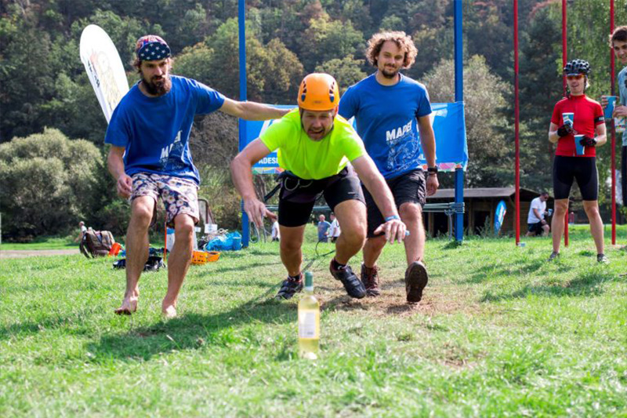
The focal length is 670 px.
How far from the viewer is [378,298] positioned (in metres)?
5.92

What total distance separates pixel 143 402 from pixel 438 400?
133 cm

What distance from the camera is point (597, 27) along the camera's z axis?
106 ft

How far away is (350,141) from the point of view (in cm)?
491

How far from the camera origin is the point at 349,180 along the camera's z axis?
5531 millimetres

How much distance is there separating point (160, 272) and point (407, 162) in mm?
4352

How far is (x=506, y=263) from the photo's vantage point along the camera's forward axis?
8.55m

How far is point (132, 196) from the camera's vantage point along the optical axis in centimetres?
538

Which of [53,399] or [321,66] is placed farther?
[321,66]

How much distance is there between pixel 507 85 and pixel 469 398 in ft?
193

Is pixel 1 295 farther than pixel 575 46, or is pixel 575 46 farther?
pixel 575 46

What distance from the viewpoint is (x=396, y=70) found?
611 centimetres

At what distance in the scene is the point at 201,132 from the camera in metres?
51.9

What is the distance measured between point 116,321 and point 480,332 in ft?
8.28

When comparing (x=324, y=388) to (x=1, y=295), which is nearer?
(x=324, y=388)

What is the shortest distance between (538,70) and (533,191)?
13.4 metres

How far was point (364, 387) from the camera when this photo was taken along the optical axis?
3125 mm

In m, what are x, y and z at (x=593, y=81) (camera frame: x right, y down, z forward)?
(12.65, -5.73, 30.39)

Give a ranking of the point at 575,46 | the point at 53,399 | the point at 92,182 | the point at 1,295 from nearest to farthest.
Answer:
1. the point at 53,399
2. the point at 1,295
3. the point at 575,46
4. the point at 92,182

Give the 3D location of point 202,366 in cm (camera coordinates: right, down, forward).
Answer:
(-58, 83, 354)

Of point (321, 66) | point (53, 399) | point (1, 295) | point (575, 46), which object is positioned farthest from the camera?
point (321, 66)

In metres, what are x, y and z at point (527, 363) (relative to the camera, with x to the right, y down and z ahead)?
(1.12, 0.81, 3.53)

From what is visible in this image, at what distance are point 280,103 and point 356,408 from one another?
63.0 m
